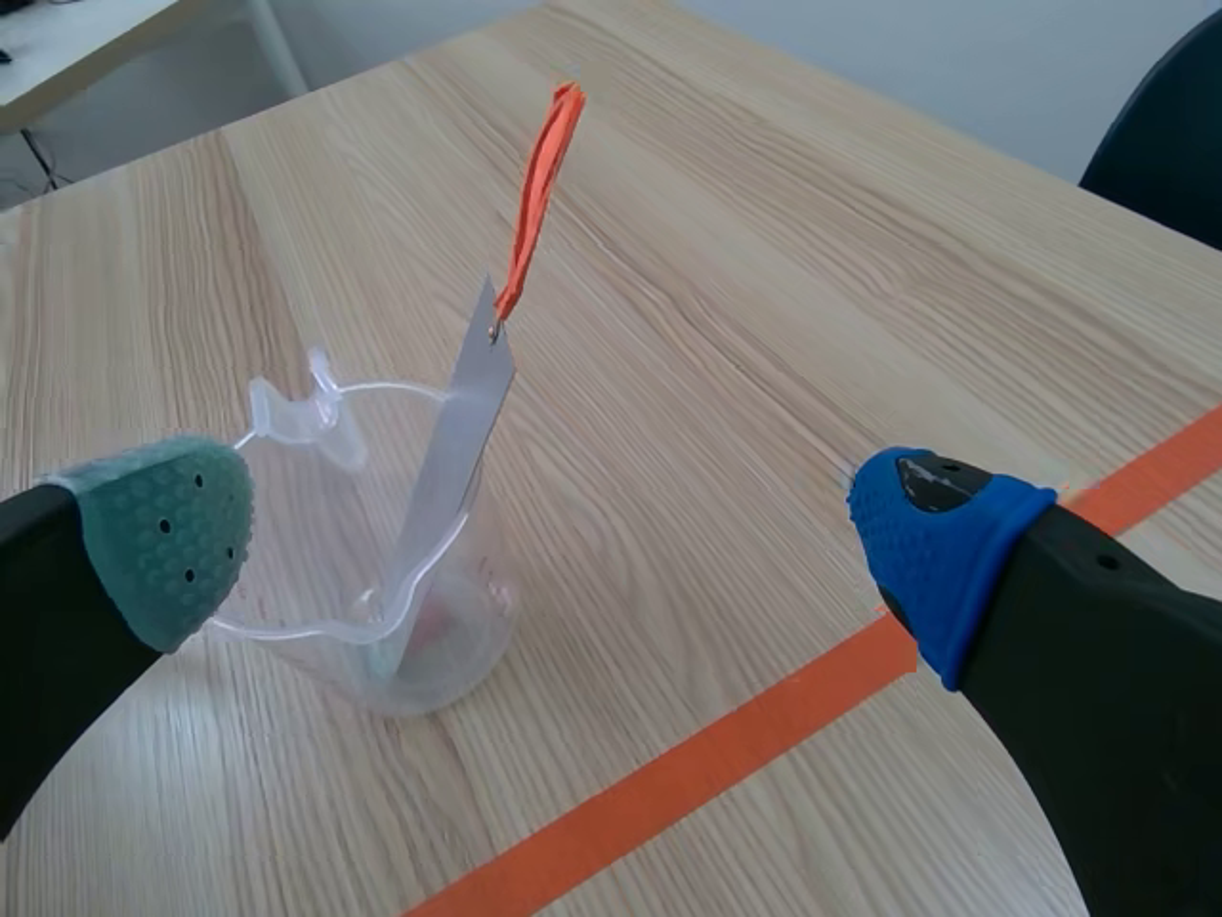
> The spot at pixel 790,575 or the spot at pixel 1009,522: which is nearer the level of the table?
The spot at pixel 790,575
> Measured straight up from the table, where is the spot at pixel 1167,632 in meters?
0.183 m
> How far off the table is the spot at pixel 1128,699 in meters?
0.175 m
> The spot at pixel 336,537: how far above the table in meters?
0.035 m
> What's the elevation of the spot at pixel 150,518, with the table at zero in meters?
0.185 m
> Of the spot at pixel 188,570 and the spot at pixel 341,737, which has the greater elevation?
The spot at pixel 188,570
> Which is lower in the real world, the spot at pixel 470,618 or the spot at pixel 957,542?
The spot at pixel 470,618
